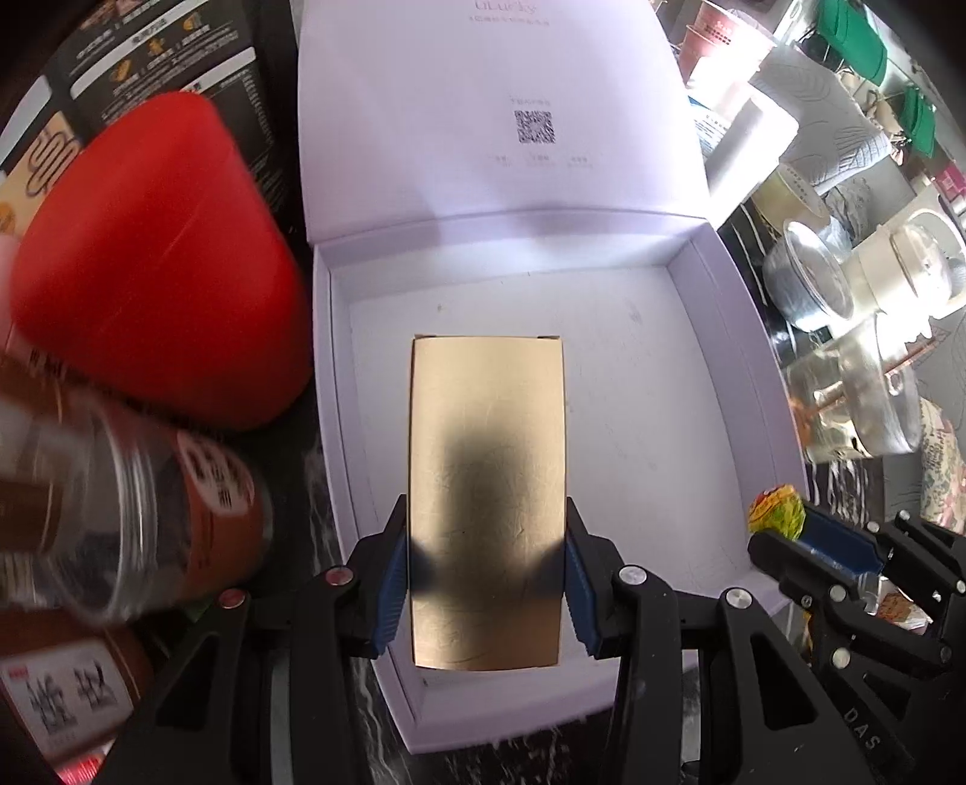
- Suppose a toy car drives from the open white gift box at pixel column 711, row 386 straight to the photo's right side. Does it have to cross the middle of the photo?
A. no B. yes
- A
- Where, left or right, would the open white gift box at pixel column 711, row 386 be in a top-bottom flipped copy of the picture?
A. left B. right
- B
